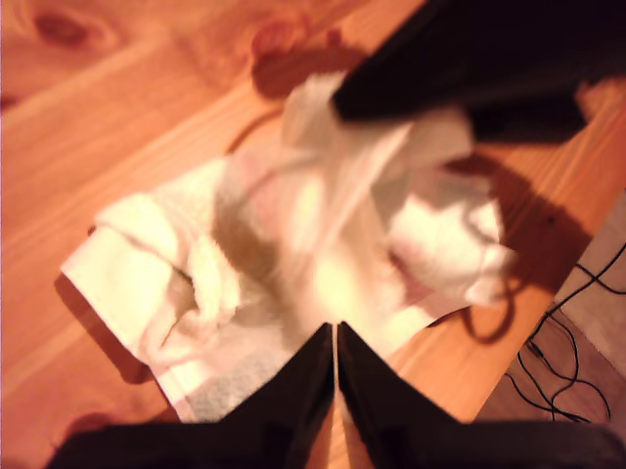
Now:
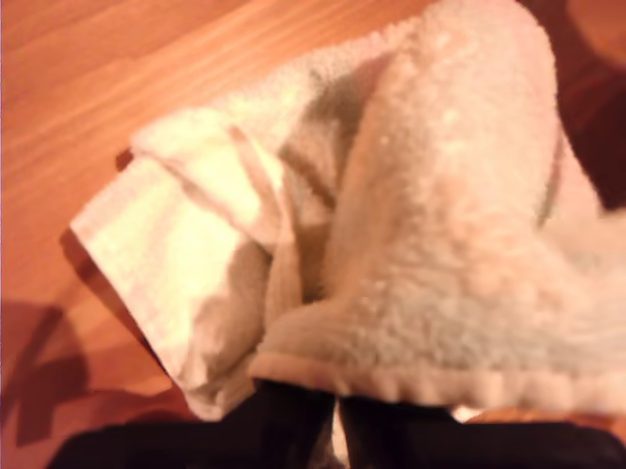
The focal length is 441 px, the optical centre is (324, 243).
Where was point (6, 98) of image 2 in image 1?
out of view
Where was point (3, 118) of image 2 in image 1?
out of view
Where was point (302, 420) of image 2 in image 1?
on the gripper
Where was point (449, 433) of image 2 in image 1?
on the gripper
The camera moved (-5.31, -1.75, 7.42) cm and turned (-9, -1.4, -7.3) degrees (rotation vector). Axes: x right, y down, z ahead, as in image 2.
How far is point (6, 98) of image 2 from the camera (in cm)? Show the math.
Same point in image 1: out of view, so can't triangulate
Depth ≈ 11.3 cm
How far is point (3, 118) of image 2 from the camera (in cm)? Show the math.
Same point in image 1: out of view, so can't triangulate
Depth ≈ 11.2 cm
